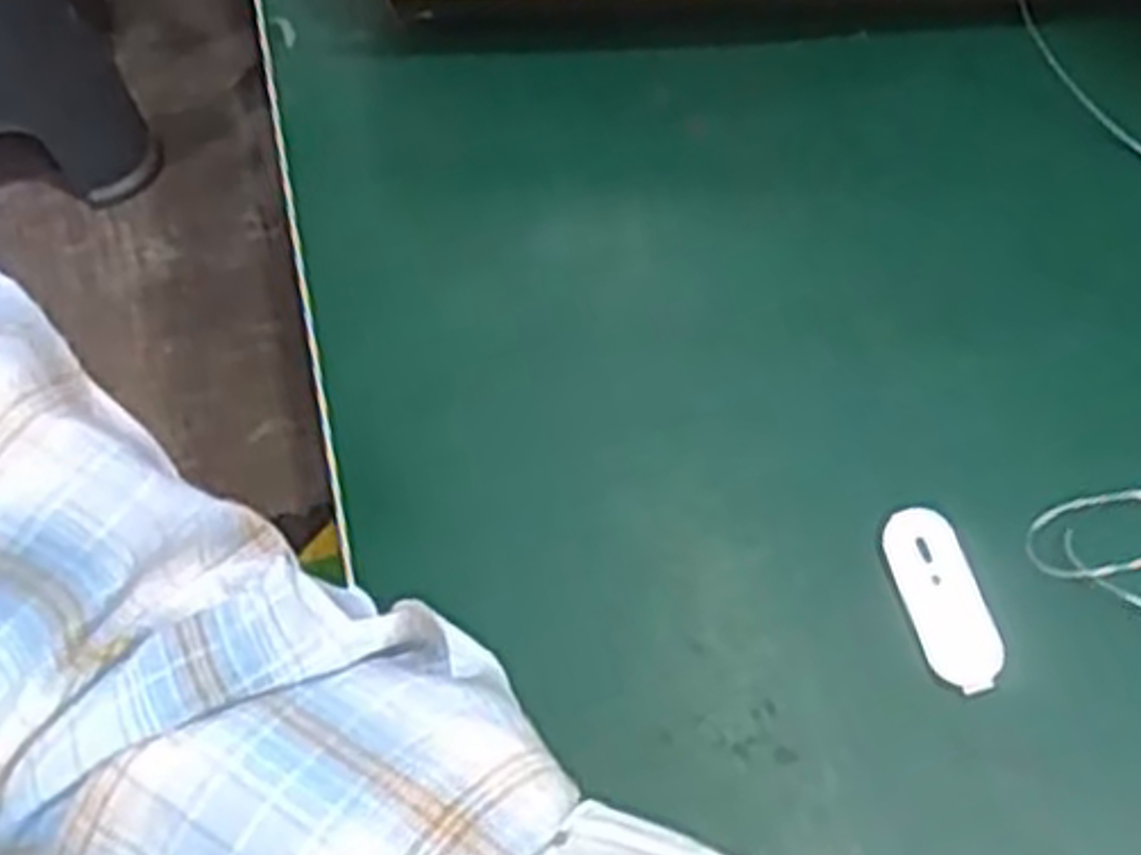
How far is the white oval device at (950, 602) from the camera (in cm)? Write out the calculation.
Opposite edges: (904, 509), (982, 695)
True size ≈ 5.4 cm
Size in pixels = √((982 − 904)² + (695 − 509)²) = 202 px
Focal length ≈ 1460 px
Depth = focal length × true size / size in pixels = 1460 × 5.4 / 202 = 39.0 cm
